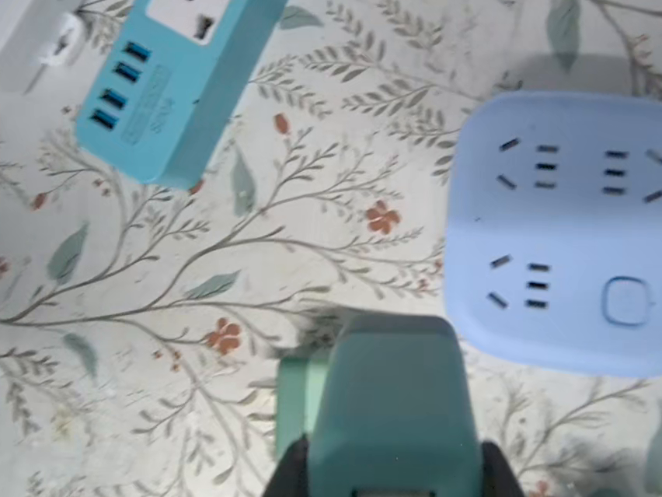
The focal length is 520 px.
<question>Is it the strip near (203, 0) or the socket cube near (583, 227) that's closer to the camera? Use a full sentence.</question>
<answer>Comparing the strip near (203, 0) with the socket cube near (583, 227), the nearer to the camera is the socket cube.</answer>
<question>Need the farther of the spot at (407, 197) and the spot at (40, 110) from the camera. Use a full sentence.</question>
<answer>Seen from the camera, of the spot at (407, 197) and the spot at (40, 110) the further one is the spot at (40, 110).</answer>
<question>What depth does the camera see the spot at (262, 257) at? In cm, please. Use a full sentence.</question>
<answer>Relative to the camera, the spot at (262, 257) sits at a depth of 25.3 cm.</answer>
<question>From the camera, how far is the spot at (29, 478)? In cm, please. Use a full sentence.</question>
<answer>In camera coordinates, the spot at (29, 478) has a depth of 28.9 cm.</answer>
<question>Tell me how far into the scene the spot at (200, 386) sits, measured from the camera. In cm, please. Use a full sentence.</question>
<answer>The z-distance from the camera to the spot at (200, 386) is 26.3 cm.</answer>
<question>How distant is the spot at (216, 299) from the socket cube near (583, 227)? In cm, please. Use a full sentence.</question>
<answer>In the real scene, the socket cube near (583, 227) and the spot at (216, 299) are separated by 16.6 cm, point to point.</answer>
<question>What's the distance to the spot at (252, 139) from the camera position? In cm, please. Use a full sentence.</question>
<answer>The estimated depth of the spot at (252, 139) from the camera is 25.2 cm.</answer>
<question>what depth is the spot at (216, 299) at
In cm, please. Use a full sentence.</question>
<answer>Along the camera's viewing axis, the spot at (216, 299) is 26.0 cm out.</answer>
